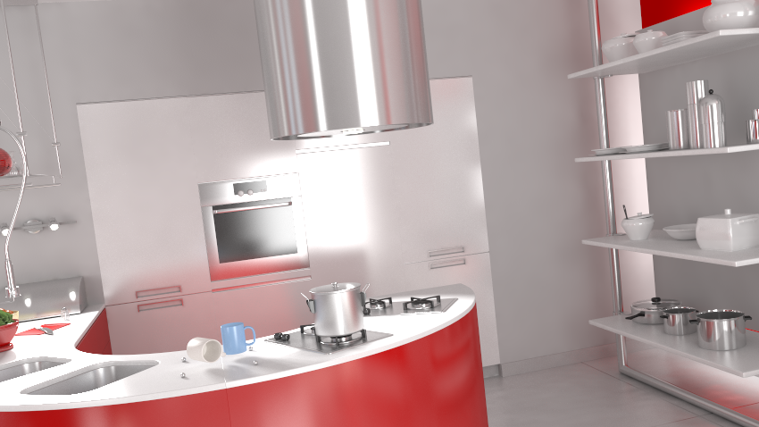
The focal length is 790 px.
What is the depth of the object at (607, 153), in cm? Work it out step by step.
Opposite edges: (594, 153), (625, 150)
Physical size ≈ 18.8 cm
Apparent size = √((625 - 594)² + (153 - 150)²) = 31 px
Distance = focal length × physical size / apparent size = 790 × 18.8 / 31 = 479.1 cm
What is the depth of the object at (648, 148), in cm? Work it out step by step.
Opposite edges: (624, 150), (668, 146)
Physical size ≈ 24.5 cm
Apparent size = √((668 - 624)² + (150 - 146)²) = 44 px
Distance = focal length × physical size / apparent size = 790 × 24.5 / 44 = 439.9 cm
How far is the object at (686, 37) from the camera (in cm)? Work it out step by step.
Opposite edges: (661, 41), (703, 30)
Physical size ≈ 22.3 cm
Apparent size = √((703 - 661)² + (41 - 30)²) = 43 px
Distance = focal length × physical size / apparent size = 790 × 22.3 / 43 = 409.7 cm
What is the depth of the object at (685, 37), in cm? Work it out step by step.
Opposite edges: (660, 42), (703, 31)
Physical size ≈ 22.9 cm
Apparent size = √((703 - 660)² + (42 - 31)²) = 44 px
Distance = focal length × physical size / apparent size = 790 × 22.9 / 44 = 411.2 cm
